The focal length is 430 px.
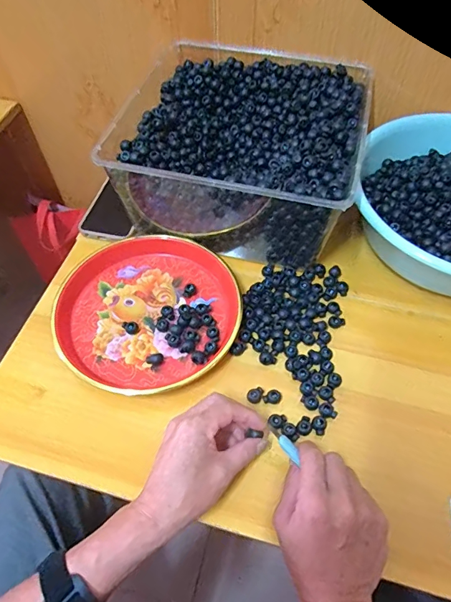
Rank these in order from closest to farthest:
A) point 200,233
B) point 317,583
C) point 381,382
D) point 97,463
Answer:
point 317,583, point 97,463, point 381,382, point 200,233

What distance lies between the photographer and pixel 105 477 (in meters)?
0.42

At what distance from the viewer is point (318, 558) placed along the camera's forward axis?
0.34m

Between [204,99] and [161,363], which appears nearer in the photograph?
[161,363]

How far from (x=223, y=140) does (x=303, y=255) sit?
19.6cm

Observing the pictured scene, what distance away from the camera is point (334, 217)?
46.4 centimetres

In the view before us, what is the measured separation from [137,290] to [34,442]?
0.680 feet

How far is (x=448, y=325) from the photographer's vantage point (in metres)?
0.51

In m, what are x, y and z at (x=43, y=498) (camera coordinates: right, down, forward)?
(-0.233, 0.253, 0.545)

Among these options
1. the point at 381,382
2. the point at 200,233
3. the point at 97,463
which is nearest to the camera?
the point at 97,463

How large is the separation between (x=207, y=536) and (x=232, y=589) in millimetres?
98

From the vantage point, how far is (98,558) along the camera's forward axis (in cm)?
33.3

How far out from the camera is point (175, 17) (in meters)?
0.57

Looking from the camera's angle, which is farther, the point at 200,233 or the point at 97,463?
the point at 200,233

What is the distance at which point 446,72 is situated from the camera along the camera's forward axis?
21.60 inches

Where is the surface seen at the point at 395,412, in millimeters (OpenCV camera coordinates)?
(182, 120, 457)

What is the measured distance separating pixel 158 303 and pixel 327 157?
261mm

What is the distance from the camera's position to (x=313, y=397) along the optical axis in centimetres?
46.1

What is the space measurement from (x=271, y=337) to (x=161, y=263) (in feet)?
0.59

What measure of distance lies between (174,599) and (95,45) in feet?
3.04

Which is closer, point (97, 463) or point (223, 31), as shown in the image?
point (97, 463)

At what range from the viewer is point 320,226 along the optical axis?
1.553 ft

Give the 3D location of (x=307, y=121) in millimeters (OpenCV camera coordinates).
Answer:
(102, -223, 532)
